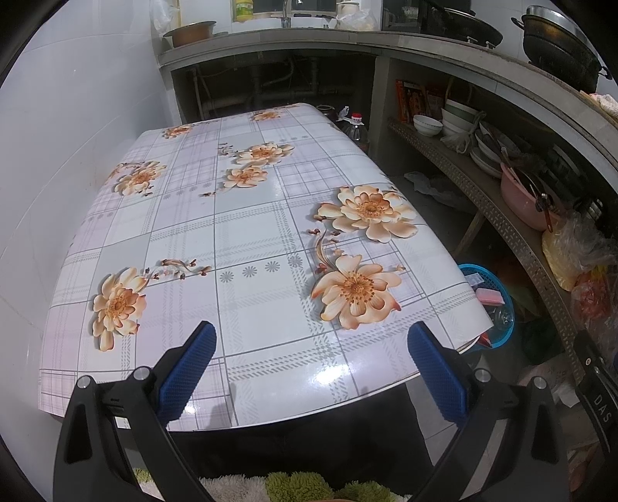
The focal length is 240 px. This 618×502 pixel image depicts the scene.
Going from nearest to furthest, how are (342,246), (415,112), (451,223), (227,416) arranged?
(227,416) < (342,246) < (415,112) < (451,223)

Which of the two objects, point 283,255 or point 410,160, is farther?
point 410,160

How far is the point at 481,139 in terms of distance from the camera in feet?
1.841

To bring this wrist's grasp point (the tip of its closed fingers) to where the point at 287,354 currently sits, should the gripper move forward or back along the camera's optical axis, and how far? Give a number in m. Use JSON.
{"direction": "forward", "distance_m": 0.053}

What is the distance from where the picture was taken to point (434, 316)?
19.9cm

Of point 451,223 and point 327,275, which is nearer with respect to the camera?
point 327,275

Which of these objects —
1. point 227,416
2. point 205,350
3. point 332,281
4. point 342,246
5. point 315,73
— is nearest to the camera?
point 205,350

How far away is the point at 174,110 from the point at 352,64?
1034mm

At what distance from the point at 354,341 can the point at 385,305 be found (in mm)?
46

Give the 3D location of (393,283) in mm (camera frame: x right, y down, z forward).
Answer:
(84, 23, 225)

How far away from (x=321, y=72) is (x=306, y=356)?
4.815 ft

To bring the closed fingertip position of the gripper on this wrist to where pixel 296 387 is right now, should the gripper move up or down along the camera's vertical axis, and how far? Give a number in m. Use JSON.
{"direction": "down", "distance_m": 0.065}

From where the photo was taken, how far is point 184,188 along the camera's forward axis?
0.338 meters

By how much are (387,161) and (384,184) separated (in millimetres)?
892

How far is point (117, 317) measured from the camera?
19.5 cm

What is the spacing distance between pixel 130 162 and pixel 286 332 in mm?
550

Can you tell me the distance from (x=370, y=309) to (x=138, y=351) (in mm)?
229

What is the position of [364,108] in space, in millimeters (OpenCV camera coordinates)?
(359, -982, 1281)

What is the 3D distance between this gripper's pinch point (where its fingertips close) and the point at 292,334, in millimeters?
72

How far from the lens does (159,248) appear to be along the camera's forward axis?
0.842 feet

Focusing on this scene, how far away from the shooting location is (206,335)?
0.312 ft

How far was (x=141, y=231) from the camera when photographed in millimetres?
277

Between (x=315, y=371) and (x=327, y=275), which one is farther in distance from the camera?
(x=327, y=275)

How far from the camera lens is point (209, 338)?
98 mm

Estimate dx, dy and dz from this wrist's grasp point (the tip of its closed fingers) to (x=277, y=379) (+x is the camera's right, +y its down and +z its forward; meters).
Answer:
(-0.024, 0.059, 0.040)

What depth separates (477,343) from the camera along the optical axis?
42.0cm

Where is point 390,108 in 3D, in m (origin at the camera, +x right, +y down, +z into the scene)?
(0.361, -0.674, 0.853)
